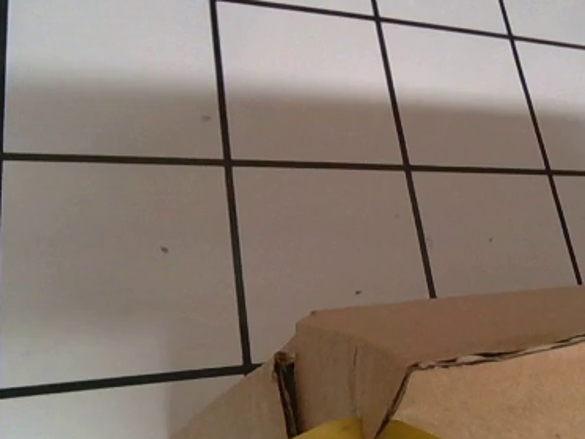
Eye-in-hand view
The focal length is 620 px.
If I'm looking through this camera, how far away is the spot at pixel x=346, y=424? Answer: 8.8 cm
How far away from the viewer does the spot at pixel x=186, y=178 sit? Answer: 30.0 cm
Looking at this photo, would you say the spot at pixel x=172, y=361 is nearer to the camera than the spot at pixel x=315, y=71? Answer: yes
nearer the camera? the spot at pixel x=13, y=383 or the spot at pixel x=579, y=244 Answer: the spot at pixel x=13, y=383
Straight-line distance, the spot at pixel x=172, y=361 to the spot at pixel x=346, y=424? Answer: 19.1 cm
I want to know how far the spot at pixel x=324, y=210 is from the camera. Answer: 31.5 cm
